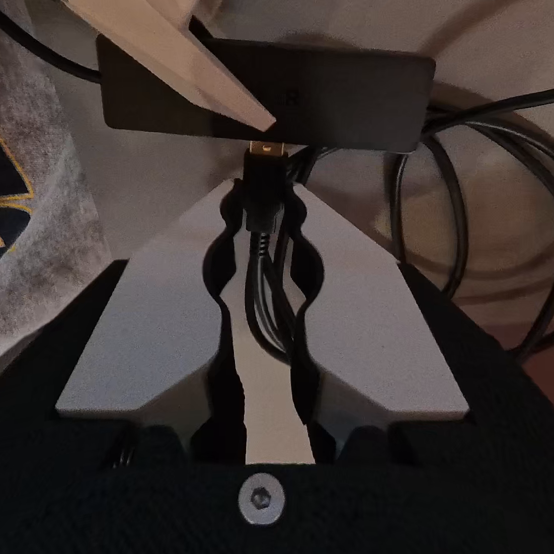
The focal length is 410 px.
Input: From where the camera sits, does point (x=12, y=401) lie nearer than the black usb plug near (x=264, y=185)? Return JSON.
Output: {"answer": true}
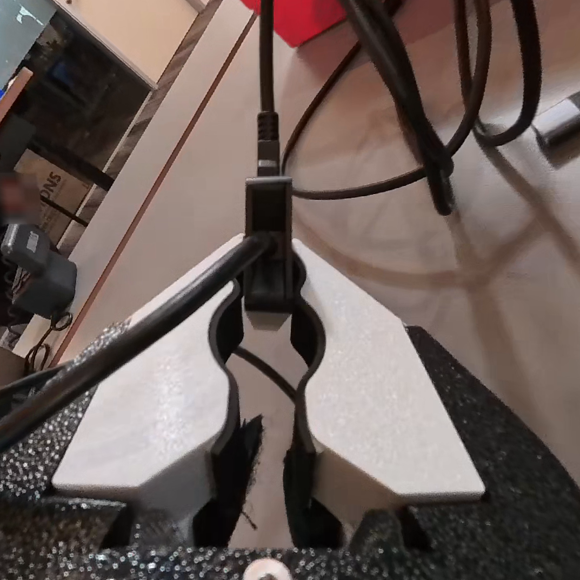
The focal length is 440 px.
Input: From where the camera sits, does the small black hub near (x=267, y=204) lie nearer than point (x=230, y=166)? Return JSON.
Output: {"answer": true}
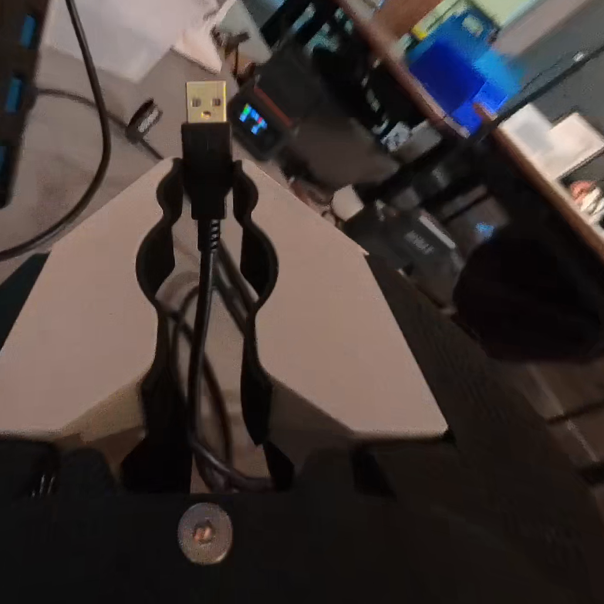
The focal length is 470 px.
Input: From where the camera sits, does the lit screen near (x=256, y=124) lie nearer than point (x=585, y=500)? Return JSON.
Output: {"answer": false}
